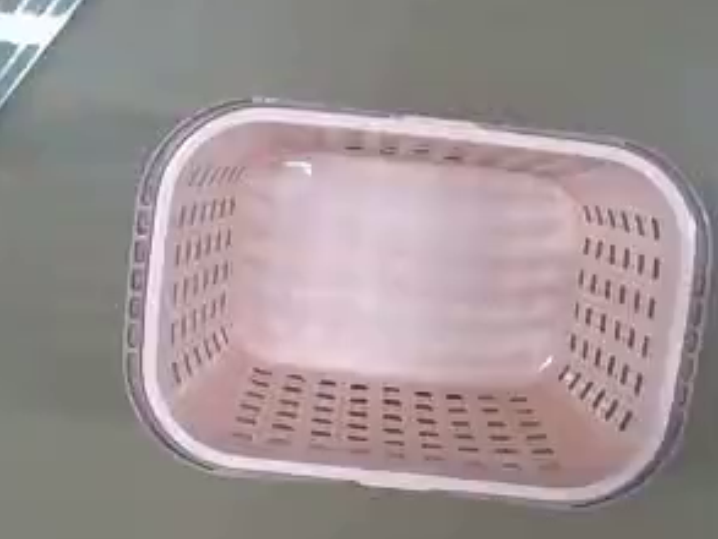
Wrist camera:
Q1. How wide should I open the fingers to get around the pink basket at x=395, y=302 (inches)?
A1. 7.8 inches.

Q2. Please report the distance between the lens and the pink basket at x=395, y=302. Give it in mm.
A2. 667 millimeters.

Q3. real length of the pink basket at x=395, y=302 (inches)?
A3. 11.7 inches.

